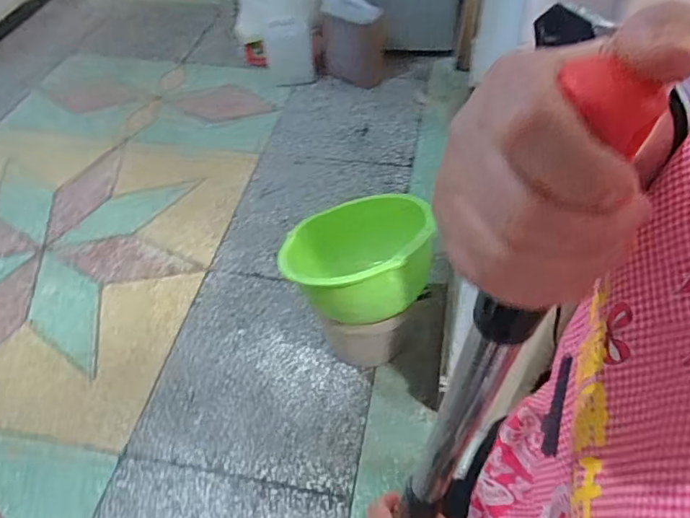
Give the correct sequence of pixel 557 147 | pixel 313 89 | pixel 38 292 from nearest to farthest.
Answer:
pixel 557 147 < pixel 38 292 < pixel 313 89

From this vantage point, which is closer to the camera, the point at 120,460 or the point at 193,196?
the point at 120,460

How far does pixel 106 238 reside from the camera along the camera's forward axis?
1.95m

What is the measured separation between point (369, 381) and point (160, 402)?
57.9cm

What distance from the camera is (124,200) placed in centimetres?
204.2

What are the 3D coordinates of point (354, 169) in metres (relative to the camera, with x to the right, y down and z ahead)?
(0.040, -0.371, 2.155)

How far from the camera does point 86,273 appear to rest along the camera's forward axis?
5.911 feet

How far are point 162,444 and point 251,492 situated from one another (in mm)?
279

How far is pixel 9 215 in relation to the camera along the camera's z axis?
2040 millimetres

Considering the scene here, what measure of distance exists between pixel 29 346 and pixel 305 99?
161.3 cm

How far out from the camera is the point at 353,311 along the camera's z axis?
1183mm

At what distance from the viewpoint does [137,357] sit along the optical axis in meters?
1.58

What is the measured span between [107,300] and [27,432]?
0.46m

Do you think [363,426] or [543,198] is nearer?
[543,198]

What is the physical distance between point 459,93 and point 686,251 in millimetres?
2607

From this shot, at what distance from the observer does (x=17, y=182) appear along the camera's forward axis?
213.6 cm

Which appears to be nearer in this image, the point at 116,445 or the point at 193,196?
the point at 116,445

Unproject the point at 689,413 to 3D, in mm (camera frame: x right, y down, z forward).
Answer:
(127, 57, 187)

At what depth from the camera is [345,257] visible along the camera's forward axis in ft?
4.49

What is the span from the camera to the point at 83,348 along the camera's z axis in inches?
64.86

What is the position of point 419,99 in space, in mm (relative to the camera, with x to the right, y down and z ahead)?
(365, -772, 2505)

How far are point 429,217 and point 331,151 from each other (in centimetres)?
108.1

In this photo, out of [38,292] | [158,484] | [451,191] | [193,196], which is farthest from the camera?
[193,196]
